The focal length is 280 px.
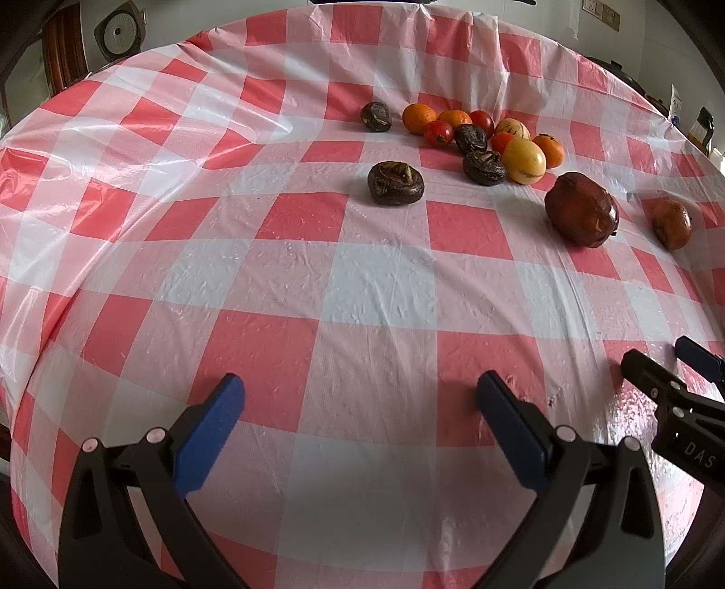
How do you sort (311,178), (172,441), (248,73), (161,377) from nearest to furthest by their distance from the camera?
1. (172,441)
2. (161,377)
3. (311,178)
4. (248,73)

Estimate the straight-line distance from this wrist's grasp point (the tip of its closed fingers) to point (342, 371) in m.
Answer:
0.016

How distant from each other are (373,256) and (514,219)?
0.389 feet

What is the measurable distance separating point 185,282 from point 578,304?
0.806 feet

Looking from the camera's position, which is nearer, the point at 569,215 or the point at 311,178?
the point at 569,215

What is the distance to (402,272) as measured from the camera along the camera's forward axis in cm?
15.0

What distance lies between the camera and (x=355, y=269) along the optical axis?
0.498 feet

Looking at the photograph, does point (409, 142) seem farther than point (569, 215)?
Yes

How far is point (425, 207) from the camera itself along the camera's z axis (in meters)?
0.187

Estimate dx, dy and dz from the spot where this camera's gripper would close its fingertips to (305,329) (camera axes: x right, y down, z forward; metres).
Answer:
(-0.027, -0.021, -0.001)

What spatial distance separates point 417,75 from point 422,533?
39.0cm

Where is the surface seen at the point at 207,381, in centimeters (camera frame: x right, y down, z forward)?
(-7.2, 3.8, 11.2)

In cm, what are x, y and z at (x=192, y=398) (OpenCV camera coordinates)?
(-7.8, 4.6, 10.6)

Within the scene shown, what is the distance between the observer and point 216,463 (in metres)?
0.090

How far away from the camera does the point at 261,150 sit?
0.257 metres

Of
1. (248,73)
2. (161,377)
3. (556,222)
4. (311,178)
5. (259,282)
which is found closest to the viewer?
(161,377)

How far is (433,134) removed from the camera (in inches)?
9.42

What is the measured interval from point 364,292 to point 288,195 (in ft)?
0.364

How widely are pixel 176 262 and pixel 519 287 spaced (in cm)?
21.8

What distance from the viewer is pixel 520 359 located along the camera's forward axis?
0.118m

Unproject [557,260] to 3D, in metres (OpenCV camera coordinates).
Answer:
(0.135, -0.027, 0.160)

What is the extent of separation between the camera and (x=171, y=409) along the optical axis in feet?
0.334

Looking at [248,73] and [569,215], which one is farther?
[248,73]

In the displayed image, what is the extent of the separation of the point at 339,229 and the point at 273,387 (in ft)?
0.340

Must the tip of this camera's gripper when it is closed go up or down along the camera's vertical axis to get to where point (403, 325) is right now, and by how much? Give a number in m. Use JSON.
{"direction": "up", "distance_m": 0.022}

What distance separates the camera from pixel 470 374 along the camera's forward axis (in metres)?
0.115

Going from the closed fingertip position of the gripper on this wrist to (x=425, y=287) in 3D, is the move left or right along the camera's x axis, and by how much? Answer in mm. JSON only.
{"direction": "right", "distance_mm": 33}
